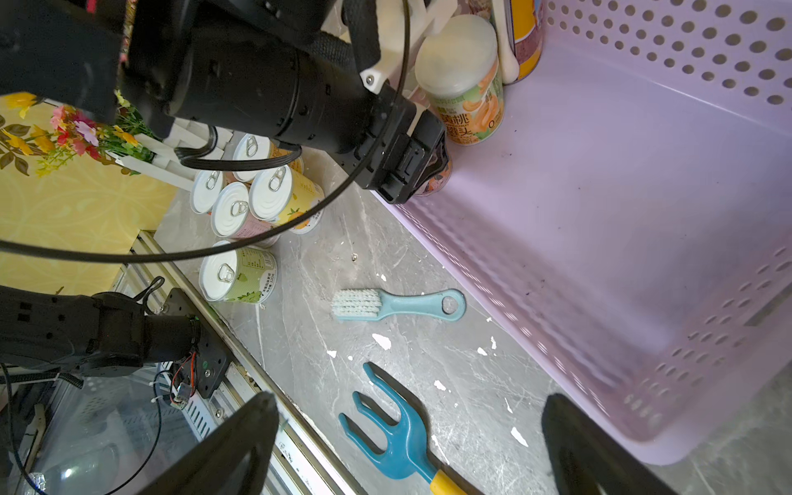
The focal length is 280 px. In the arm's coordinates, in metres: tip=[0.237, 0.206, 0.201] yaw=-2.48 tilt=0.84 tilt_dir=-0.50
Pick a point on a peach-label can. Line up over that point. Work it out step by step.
Peach-label can: at (467, 98)
Going straight down, the gripper lands at: (488, 363)
Offset right in the image ≈ 0.009 m (as if seen from straight overhead; perspective puts the point's pixel left of the landing spot)
Offset up in the image ≈ 0.217 m
Image right, in the arm's axes = (cos(yaw), sin(yaw)) = (cos(-2.48), sin(-2.48)) = (-0.789, -0.614)
Image up, in the arm's axes = (-sin(yaw), cos(yaw)) = (0.614, -0.789)
Move = offset right × image right + offset up × image up = 0.009 × (-0.789, -0.614) + 0.217 × (0.614, -0.789) = (0.126, -0.177) m
New position = tip + move = (0.237, 0.206) + (0.126, -0.177) = (0.363, 0.029) m
Distance to move = √(0.126² + (-0.177)²) = 0.217 m
Already lined up (within 0.02 m)? 0.217 ≥ 0.02, so no
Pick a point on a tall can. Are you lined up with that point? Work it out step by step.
Tall can: at (525, 43)
Going straight down, the gripper lands at: (488, 363)
Offset right in the image ≈ 0.064 m
Offset up in the image ≈ 0.279 m
Image right, in the arm's axes = (cos(yaw), sin(yaw)) = (cos(-2.48), sin(-2.48)) = (-0.789, -0.614)
Image up, in the arm's axes = (-sin(yaw), cos(yaw)) = (0.614, -0.789)
Move = offset right × image right + offset up × image up = 0.064 × (-0.789, -0.614) + 0.279 × (0.614, -0.789) = (0.121, -0.259) m
New position = tip + move = (0.237, 0.206) + (0.121, -0.259) = (0.358, -0.053) m
Distance to move = √(0.121² + (-0.259)²) = 0.286 m
Lined up (within 0.02 m)? 0.286 ≥ 0.02, so no
